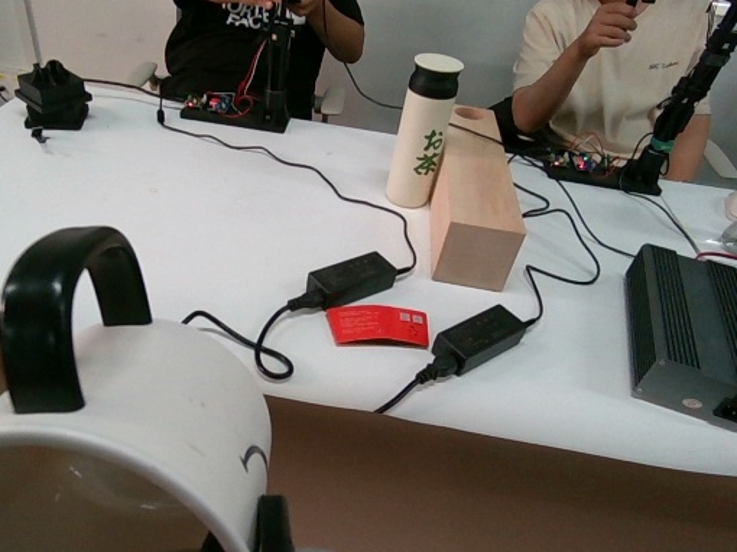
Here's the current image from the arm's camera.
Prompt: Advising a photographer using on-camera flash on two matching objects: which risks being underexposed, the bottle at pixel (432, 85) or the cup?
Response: The bottle.

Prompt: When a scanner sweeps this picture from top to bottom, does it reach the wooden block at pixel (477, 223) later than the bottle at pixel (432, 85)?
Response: Yes.

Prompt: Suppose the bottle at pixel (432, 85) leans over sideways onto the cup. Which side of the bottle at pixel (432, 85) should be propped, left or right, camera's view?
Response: Left.

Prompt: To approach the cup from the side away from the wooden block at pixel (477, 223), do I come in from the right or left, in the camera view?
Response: Left.

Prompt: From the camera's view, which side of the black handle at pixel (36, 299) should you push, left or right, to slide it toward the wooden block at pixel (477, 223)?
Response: Left.

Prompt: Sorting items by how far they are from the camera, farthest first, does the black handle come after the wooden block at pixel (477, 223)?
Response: Yes.

